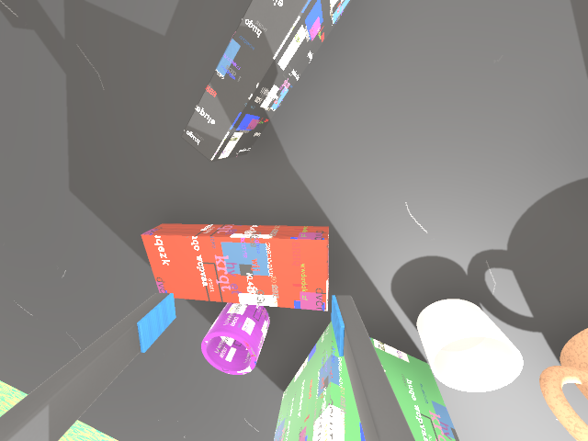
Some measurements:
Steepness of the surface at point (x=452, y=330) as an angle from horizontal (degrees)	88
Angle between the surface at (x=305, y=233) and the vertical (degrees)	0
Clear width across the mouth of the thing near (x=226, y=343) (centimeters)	4
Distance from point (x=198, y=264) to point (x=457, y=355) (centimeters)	22
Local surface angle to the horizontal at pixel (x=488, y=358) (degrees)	88
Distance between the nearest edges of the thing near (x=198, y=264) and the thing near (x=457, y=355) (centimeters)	7
